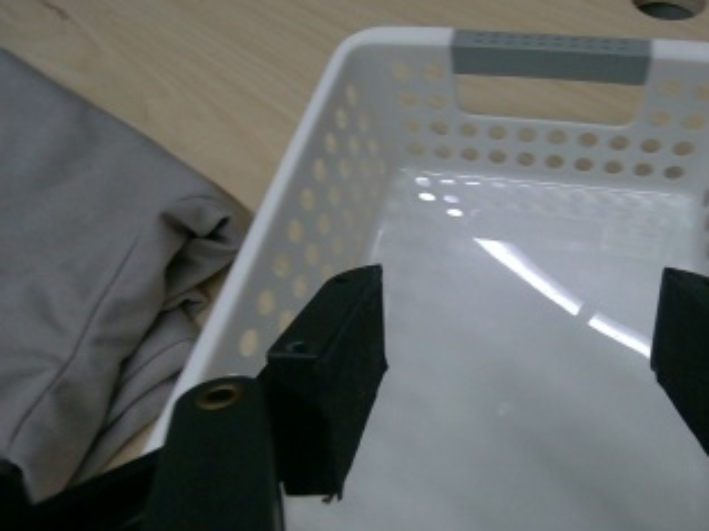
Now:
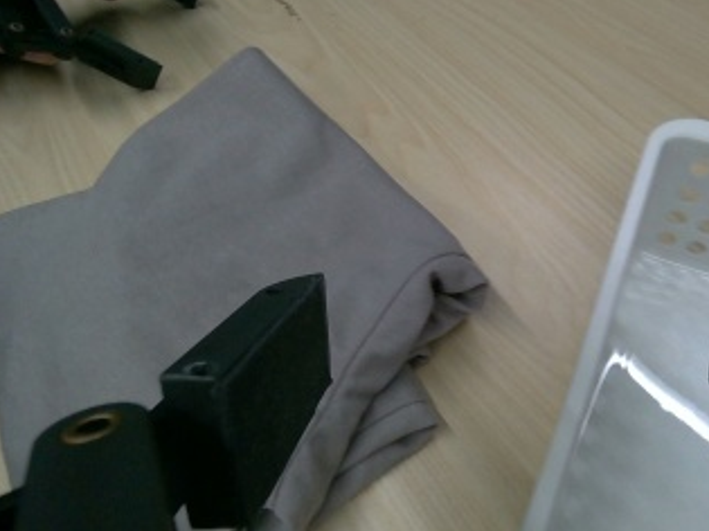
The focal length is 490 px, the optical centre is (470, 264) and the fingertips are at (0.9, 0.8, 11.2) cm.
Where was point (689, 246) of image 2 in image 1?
[437, 152]
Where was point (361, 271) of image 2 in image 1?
[120, 234]
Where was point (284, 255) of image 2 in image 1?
[45, 238]
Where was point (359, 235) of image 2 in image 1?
[126, 206]
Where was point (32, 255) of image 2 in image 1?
out of view
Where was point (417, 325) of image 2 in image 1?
[159, 265]
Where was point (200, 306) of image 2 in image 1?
out of view
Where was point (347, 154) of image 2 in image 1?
[117, 136]
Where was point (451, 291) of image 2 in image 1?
[201, 232]
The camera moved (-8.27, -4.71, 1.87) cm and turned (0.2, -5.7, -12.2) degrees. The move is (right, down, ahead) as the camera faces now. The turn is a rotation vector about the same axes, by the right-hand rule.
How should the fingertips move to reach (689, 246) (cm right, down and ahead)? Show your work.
Match in image 1: (437, 152)
Lens distortion: small
With the camera's turn undone = (437, 152) rotated by (-0.2, 5.7, 12.2) degrees = (510, 154)
Disparity in x = 510 - 689 = -179 px
Pixels from centre = 510 - 470 = 40 px
Depth = (focal length * move right - pixels from centre * move ahead) / disparity = (490 * (-8.27) - 40 * 1.87) / (-179) = (-4052.3 - 74.8) / (-179) = -4127.1 / (-179) = 23.1 cm
Right of the camera = (x - centre x) * depth / focal length = (689 - 470) * 23.1 / 490 = 10.3 cm
Down from the camera = (y - centre y) * depth / focal length = (246 - 264) * 23.1 / 490 = -0.8 cm
Offset = (right, down, depth) - fingertips = (10.3, -0.8, 23.1) - (0.9, 0.8, 11.2) = (9.4, -1.6, 11.9) cm
Would closing now pinch that exact spot? no
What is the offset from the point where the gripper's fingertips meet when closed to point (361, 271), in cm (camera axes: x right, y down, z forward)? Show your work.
Match in image 1: (120, 234)
Lens distortion: small
With the camera's turn undone = (120, 234) rotated by (-0.2, 5.7, 12.2) degrees = (202, 174)
Disparity in x = 202 - 361 = -159 px
Pixels from centre = 202 - 470 = -268 px
Depth = (focal length * move right - pixels from centre * move ahead) / disparity = (490 * (-8.27) - (-268) * 1.87) / (-159) = (-4052.3 - (-501.16)) / (-159) = -3551.14 / (-159) = 22.3 cm
Right of the camera = (x - centre x) * depth / focal length = (361 - 470) * 22.3 / 490 = -5.0 cm
Down from the camera = (y - centre y) * depth / focal length = (271 - 264) * 22.3 / 490 = 0.3 cm
Offset = (right, down, depth) - fingertips = (-5.0, 0.3, 22.3) - (0.9, 0.8, 11.2) = (-5.9, -0.5, 11.1) cm
Would closing now pinch that exact spot? no
